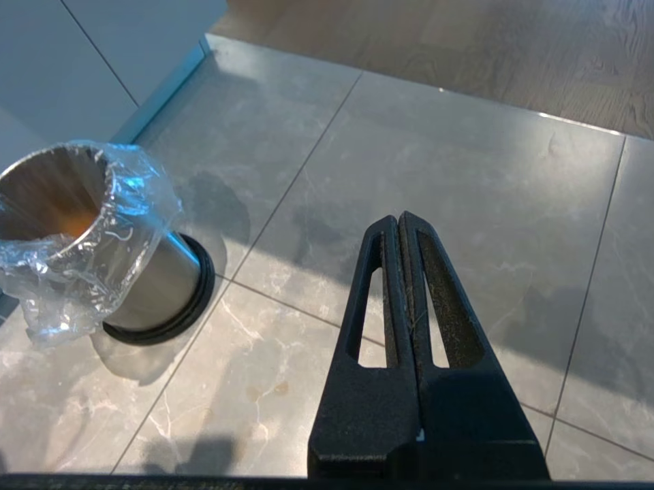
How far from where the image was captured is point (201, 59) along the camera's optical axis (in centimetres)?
108.9

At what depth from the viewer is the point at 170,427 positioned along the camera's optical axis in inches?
27.49

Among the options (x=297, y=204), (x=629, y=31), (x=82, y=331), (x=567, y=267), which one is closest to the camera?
(x=82, y=331)

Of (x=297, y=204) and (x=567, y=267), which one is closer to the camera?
(x=567, y=267)

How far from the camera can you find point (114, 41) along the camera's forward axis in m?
0.817

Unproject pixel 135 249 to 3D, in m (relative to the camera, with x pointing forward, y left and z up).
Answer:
(0.587, 0.248, -0.006)

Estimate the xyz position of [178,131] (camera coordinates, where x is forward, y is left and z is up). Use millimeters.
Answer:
(991, 326, 251)

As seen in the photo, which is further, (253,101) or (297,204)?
(253,101)

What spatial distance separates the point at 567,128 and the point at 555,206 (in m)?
0.193

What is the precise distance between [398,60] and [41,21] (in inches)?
26.65

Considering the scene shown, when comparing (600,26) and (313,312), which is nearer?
(313,312)

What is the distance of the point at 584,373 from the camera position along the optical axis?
61.6 centimetres

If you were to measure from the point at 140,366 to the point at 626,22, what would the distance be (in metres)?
1.252

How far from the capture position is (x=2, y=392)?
77.5 cm

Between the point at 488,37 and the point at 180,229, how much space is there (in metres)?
0.810

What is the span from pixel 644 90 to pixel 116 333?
1123 millimetres

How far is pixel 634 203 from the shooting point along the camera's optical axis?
2.391ft

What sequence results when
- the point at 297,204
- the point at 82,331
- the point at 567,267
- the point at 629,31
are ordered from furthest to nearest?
the point at 629,31
the point at 297,204
the point at 567,267
the point at 82,331

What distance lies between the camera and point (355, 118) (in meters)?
0.931

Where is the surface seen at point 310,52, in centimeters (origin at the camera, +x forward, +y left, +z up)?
(105.4, 3.9, 46.1)

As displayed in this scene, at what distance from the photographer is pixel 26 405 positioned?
2.481 feet

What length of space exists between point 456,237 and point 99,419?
66.4 cm

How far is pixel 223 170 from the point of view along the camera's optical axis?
92.1 cm
